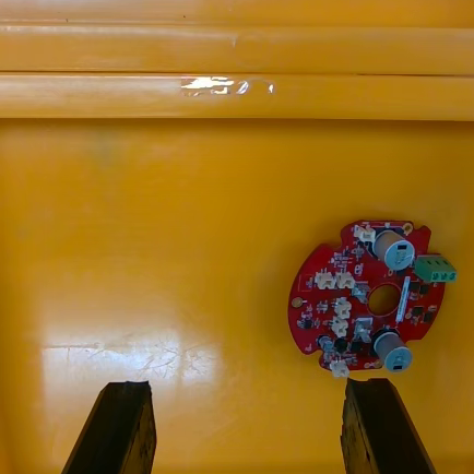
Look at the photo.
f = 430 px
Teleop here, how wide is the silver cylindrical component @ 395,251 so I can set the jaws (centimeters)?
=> Around 2 cm
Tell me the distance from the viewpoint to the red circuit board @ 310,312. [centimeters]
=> Around 23 cm
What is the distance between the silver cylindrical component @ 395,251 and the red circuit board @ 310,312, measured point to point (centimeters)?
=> Around 6 cm
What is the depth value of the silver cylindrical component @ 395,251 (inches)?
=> Around 8 in
